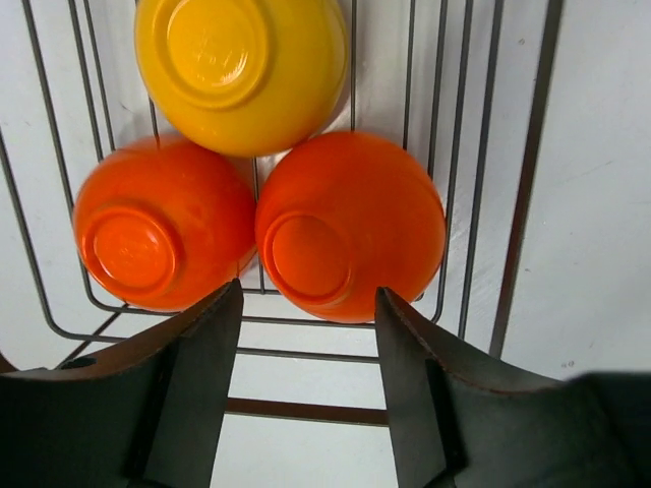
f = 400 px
<question>How far does the spot at (167,384) lie from the point of view of this shot? No need to be exact. Answer in a sentence.</question>
<answer>The spot at (167,384) appears at a camera distance of 79 mm.</answer>
<question>Is it more than 180 mm from the camera to the spot at (355,382)? Write 1 for yes and 0 for no.</question>
<answer>1</answer>
<question>Calculate the distance from the spot at (30,243) to the spot at (197,378). No need to be exact. Answer in a sentence.</question>
<answer>A string stretched from the spot at (30,243) to the spot at (197,378) would measure 290 mm.</answer>
<question>So how far away from us is the spot at (42,141) in this picture? No need to be exact. Answer in a sentence.</question>
<answer>From the lens, the spot at (42,141) is about 278 mm away.</answer>
<question>i need the depth for the spot at (195,307)
No need to be exact. Answer in a sentence.</question>
<answer>The depth of the spot at (195,307) is 117 mm.</answer>
<question>What's the depth to the spot at (197,378)? No need to be exact. Answer in a sentence.</question>
<answer>From the viewpoint of this photo, the spot at (197,378) is 98 mm away.</answer>
